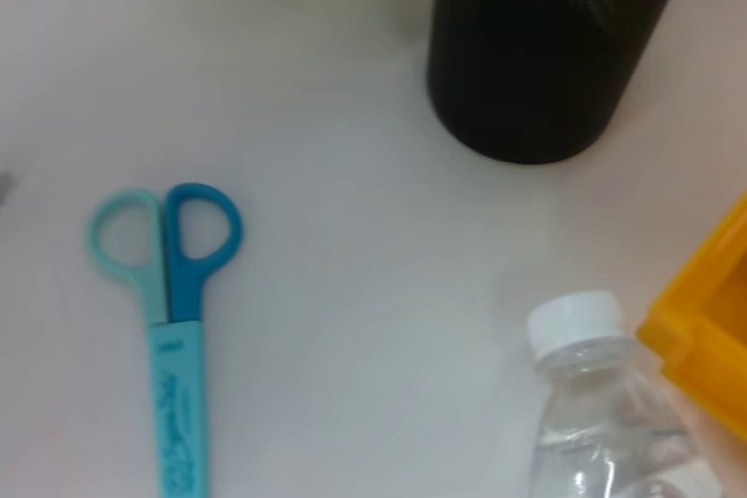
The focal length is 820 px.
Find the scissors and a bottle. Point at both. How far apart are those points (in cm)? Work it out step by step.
Scissors: pixel (168, 283), depth ≈ 29.3 cm
Bottle: pixel (532, 64), depth ≈ 28.7 cm
Difference across the image ≈ 14.8 cm
Depth difference = 29.3 - 28.7 = 0.6 cm
Total distance = sqrt(difference across the image^2 + depth difference^2) = sqrt(14.8^2 + 0.6^2) = 14.8 cm
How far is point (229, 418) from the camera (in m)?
0.281
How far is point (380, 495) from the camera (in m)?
0.276
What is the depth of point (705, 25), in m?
0.357
